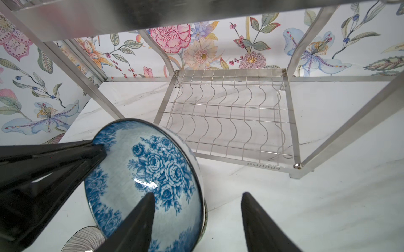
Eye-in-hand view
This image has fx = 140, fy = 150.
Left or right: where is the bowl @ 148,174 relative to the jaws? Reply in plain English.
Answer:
Easy: left.
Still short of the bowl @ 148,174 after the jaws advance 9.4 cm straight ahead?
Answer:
No.
